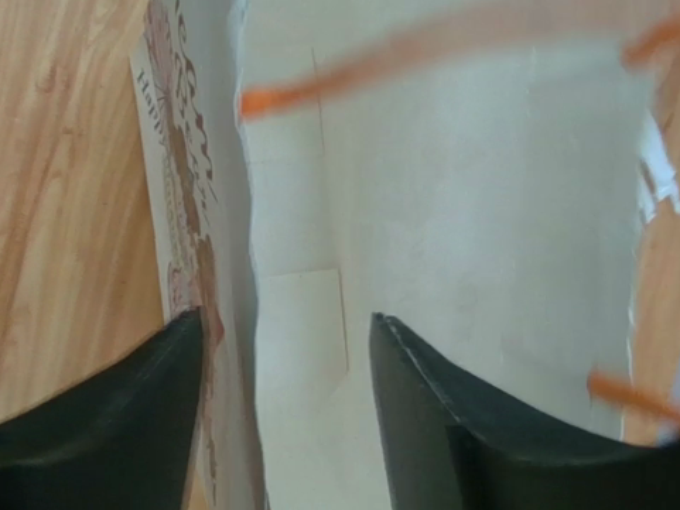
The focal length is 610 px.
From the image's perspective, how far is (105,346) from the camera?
13.83 inches

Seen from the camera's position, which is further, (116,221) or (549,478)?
(116,221)

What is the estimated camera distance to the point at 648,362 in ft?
2.096

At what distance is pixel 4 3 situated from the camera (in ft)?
0.981

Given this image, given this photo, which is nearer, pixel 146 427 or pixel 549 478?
pixel 549 478

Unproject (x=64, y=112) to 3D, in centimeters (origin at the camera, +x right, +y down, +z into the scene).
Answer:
(-15.1, -7.8, 32.1)

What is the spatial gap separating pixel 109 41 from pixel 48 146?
0.067 metres

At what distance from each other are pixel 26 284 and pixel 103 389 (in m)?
0.265

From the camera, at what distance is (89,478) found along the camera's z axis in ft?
0.255

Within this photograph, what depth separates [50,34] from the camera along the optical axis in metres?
0.312

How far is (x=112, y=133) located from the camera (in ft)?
1.103

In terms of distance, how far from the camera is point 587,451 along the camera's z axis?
0.074 metres

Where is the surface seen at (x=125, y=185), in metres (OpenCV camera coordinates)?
(-0.125, -0.040, 0.344)

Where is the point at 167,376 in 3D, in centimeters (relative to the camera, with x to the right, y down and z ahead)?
(-3.4, 2.4, 11.8)

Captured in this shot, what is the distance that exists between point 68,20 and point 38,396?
0.210 metres

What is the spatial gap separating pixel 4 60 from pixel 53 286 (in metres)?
0.123

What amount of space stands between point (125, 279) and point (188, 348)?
0.234 metres

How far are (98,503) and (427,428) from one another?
0.057m

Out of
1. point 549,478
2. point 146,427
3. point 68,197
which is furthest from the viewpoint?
point 68,197

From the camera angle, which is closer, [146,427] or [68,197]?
[146,427]

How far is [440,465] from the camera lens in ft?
0.345

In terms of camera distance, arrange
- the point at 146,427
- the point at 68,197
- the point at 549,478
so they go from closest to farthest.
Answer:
the point at 549,478 < the point at 146,427 < the point at 68,197

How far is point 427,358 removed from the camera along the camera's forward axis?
12.2 centimetres
